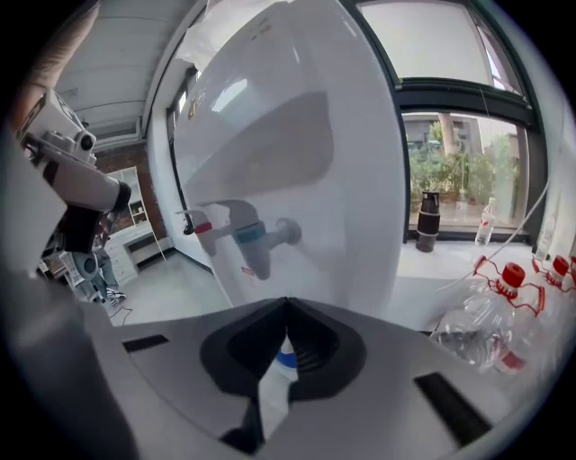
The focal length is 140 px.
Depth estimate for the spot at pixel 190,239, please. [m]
Close to 1.443 m.
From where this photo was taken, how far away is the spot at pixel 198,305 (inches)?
Estimated at 37.3 in.
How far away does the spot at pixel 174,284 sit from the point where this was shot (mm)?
It's 1258 mm away.
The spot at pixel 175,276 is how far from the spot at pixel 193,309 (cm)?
Just about 86.4 cm.
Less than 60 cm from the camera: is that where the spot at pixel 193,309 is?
nope
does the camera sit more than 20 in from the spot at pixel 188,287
yep
